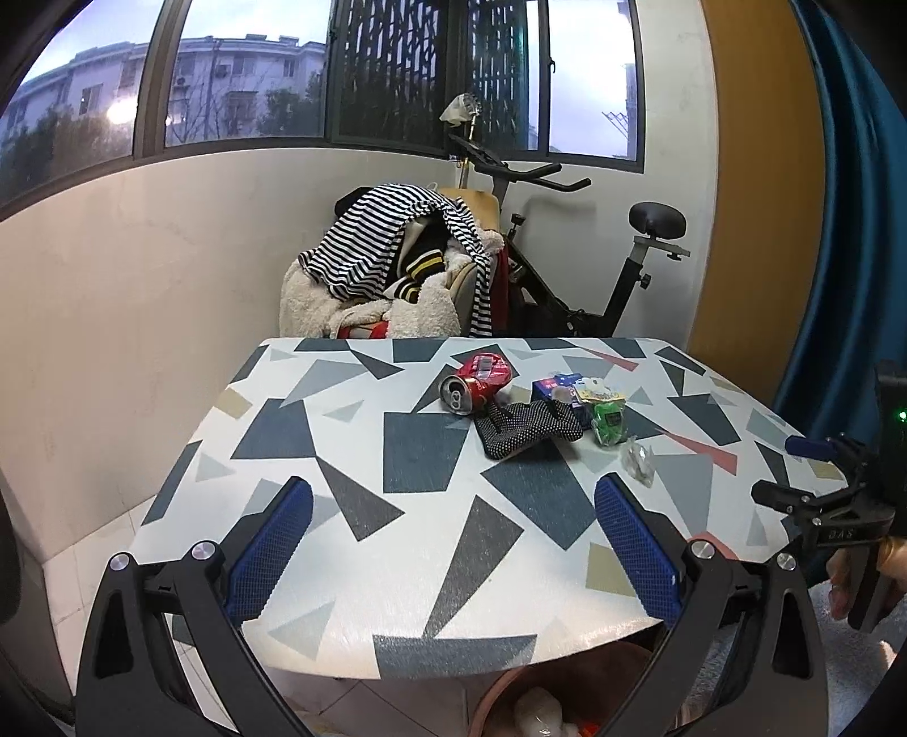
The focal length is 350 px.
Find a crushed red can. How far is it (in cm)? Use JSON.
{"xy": [475, 381], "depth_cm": 43.4}
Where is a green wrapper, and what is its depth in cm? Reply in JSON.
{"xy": [608, 418], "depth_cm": 39.7}
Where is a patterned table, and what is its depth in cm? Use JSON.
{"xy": [340, 454], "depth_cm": 37.9}
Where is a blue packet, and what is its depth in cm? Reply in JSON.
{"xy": [553, 389], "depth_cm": 41.1}
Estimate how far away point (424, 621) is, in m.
0.213
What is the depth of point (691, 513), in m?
0.290
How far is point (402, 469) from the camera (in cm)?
36.5
